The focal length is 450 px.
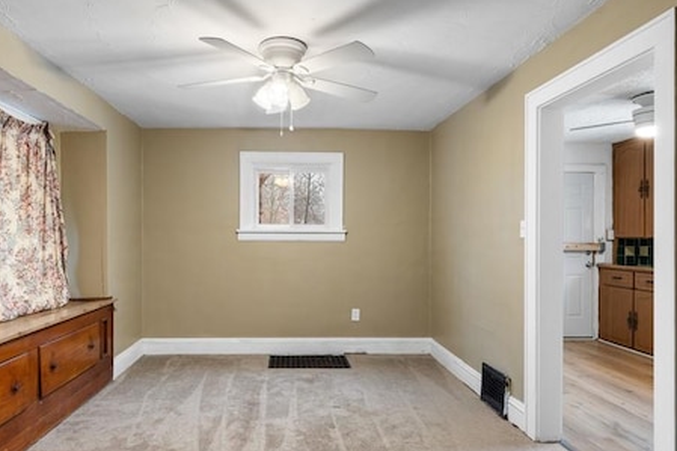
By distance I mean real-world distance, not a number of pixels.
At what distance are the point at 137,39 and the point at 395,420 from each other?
8.96 feet

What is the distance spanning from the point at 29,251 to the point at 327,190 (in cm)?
275

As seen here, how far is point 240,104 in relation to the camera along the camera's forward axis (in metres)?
3.63

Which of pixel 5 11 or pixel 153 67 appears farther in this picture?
pixel 153 67

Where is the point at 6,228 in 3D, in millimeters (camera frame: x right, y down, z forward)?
(-2057, 17, 2602)

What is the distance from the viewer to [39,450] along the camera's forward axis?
228 cm

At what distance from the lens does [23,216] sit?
2794 mm

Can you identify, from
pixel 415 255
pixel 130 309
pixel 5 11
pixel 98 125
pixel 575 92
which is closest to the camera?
pixel 5 11

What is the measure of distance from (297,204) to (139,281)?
1.75 m

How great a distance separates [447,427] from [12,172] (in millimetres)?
3184

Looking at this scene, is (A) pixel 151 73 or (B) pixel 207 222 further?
(B) pixel 207 222

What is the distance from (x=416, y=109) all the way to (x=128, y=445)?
3252mm

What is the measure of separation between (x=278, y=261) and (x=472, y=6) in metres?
2.94

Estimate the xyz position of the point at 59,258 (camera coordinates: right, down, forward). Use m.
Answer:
(-2.08, 0.25, 3.16)

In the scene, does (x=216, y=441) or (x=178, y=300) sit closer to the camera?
(x=216, y=441)

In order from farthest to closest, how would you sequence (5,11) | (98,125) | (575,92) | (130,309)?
(130,309)
(98,125)
(575,92)
(5,11)

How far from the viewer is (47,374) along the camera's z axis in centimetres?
251

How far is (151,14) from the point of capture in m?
2.11

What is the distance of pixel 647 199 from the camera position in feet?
16.7

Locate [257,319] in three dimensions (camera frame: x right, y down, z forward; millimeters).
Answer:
(-830, 945, 4474)

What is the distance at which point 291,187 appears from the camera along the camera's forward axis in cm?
466

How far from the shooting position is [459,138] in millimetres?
3989

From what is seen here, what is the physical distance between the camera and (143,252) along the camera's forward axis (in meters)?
4.33
